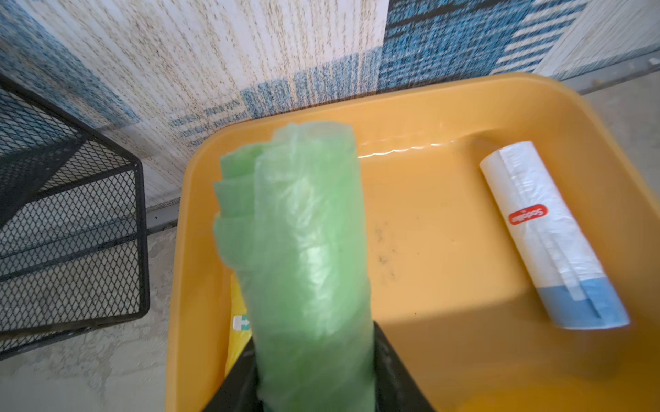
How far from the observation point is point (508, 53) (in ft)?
0.791

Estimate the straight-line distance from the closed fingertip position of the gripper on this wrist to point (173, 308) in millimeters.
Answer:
122

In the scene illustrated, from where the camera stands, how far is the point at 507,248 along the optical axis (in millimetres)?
220

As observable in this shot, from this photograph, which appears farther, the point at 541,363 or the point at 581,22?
the point at 581,22

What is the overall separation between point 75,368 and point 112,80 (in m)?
0.258

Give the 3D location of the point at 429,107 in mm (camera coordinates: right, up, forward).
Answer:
(103, 81, 214)

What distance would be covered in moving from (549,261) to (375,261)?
0.135 metres

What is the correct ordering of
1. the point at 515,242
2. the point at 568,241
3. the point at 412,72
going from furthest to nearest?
the point at 412,72 > the point at 515,242 > the point at 568,241

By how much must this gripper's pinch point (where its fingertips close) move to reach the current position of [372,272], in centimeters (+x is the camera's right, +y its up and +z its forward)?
(5.2, -1.5, 12.7)

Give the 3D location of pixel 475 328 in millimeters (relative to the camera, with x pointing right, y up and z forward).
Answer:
(137, -104, 200)

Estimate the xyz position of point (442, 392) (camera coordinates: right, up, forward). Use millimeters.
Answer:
(99, -144, 183)

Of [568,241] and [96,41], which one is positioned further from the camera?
[568,241]

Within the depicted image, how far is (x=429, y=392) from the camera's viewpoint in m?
0.185

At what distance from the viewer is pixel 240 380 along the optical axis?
6.5 centimetres

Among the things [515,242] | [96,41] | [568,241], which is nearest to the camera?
[96,41]

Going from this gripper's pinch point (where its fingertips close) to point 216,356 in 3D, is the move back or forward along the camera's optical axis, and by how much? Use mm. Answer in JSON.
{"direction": "forward", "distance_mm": 79}

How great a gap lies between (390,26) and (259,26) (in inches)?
4.04

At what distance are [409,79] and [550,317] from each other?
230mm

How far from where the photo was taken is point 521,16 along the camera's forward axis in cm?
20.6

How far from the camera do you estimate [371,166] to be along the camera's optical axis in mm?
256

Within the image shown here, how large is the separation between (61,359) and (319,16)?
37.8cm

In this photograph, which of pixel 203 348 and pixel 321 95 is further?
pixel 321 95

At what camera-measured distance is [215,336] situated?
7.08 inches

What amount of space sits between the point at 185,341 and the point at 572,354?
0.975 feet

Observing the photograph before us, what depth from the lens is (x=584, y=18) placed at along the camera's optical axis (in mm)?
228

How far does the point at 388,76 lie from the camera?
226 mm

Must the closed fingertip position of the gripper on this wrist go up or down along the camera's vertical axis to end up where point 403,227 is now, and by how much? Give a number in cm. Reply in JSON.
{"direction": "up", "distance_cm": 2.4}
